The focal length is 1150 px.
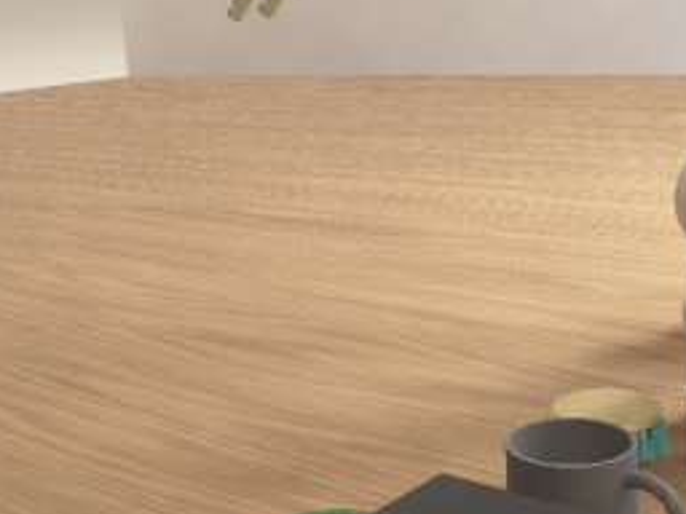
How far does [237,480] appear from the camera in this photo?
2.788 feet

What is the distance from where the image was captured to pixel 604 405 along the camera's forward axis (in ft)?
2.782

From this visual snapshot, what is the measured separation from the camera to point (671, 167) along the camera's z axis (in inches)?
80.75

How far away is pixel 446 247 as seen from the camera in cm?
155.1

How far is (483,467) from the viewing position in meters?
0.841

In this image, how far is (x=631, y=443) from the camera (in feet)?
2.232
